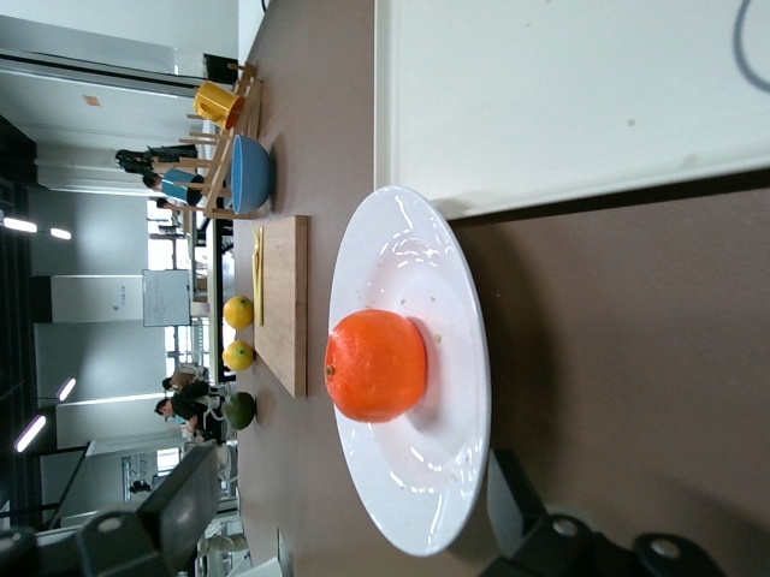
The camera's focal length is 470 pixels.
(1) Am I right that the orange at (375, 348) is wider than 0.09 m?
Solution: No
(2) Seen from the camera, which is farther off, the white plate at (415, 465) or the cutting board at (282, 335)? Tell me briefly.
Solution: The more distant is the cutting board.
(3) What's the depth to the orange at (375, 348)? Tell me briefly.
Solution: That's 0.276 m.
